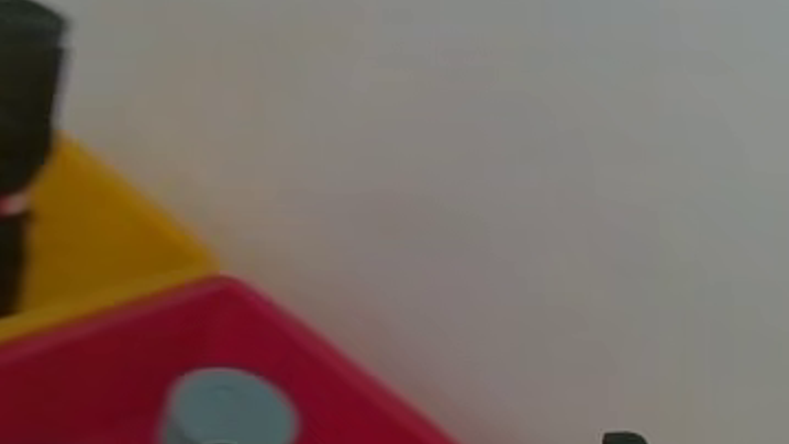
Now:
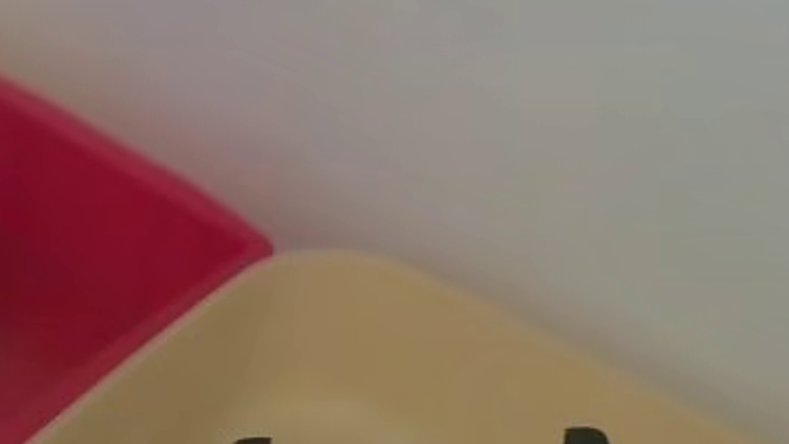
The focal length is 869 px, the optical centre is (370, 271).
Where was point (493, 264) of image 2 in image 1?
out of view
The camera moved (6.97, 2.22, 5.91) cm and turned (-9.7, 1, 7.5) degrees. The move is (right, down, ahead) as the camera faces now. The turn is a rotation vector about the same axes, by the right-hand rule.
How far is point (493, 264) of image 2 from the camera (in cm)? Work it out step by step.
Same point in image 1: out of view, so can't triangulate
Depth by eye ≈ 34.8 cm
